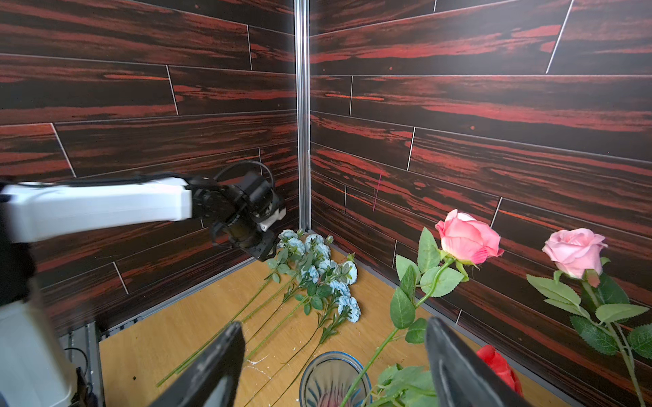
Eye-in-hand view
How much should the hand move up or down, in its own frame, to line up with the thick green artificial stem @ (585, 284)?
5.3 inches down
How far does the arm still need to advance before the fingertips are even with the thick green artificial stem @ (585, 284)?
around 6.3 inches
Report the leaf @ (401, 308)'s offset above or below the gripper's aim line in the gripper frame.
6.8 inches down
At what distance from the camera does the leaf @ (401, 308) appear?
around 12.3 inches
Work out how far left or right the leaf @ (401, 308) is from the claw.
3.8 inches to the right
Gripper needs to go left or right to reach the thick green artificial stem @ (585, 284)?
right
